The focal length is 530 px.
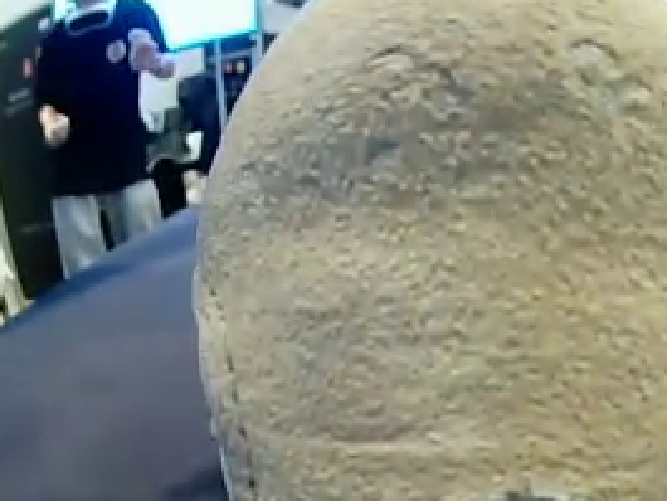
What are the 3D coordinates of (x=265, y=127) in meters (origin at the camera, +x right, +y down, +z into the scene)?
(-0.009, -0.014, 0.062)

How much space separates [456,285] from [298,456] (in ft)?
0.09

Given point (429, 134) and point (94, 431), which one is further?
point (94, 431)

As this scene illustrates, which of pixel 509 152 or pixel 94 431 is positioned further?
pixel 94 431

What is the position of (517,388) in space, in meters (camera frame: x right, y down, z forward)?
(0.017, 0.013, 0.048)

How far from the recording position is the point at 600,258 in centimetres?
4.7

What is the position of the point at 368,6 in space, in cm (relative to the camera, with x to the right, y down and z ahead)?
(0.2, -2.8, 5.8)

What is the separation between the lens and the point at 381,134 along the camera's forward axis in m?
0.06

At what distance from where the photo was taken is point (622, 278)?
4.6cm

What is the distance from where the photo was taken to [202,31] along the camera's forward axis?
203.0 centimetres

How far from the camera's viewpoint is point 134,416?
0.683 ft

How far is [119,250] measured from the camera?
20.90 inches

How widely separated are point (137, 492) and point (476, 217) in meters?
0.16

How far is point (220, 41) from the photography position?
6.807 ft

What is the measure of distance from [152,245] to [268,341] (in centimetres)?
49.4

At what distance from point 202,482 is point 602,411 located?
0.486ft

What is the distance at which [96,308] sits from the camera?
1.187ft

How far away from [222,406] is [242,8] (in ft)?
7.17

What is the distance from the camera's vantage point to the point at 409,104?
0.05 meters

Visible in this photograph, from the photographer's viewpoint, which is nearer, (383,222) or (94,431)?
(383,222)
